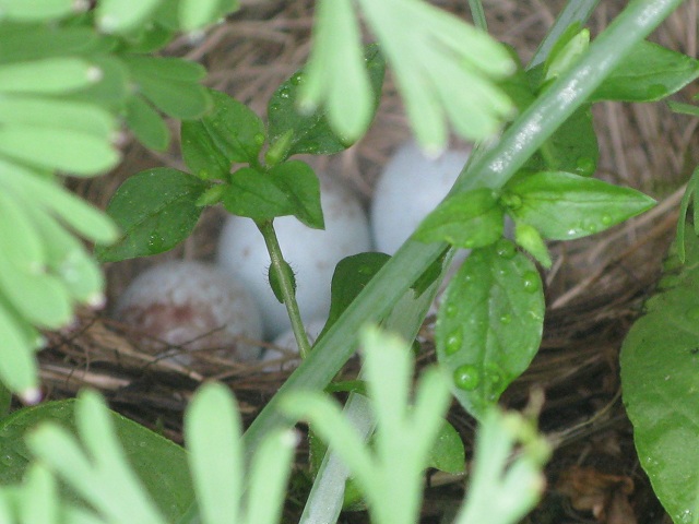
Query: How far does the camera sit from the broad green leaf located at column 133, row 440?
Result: approx. 0.124 m
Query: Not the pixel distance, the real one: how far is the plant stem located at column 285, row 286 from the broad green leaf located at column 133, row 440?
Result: approx. 0.021 m
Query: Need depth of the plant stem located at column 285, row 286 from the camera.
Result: approx. 0.118 m
